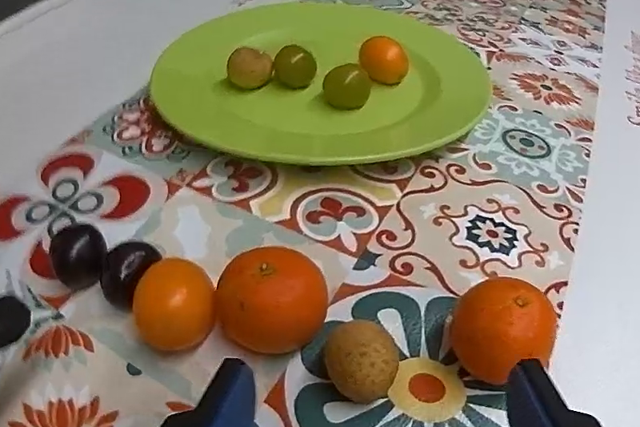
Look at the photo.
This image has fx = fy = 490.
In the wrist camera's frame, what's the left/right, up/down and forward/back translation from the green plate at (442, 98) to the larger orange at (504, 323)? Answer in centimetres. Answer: 0.4 cm right, 11.3 cm down, 13.4 cm back.
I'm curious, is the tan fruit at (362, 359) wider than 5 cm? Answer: No.
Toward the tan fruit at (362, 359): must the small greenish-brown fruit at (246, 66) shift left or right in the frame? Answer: Right.
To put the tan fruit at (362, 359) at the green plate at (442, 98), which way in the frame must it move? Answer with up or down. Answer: Up.
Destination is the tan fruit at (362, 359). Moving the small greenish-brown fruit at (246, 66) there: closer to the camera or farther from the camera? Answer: Closer.
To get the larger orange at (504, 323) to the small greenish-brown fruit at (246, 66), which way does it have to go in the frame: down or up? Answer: Up.
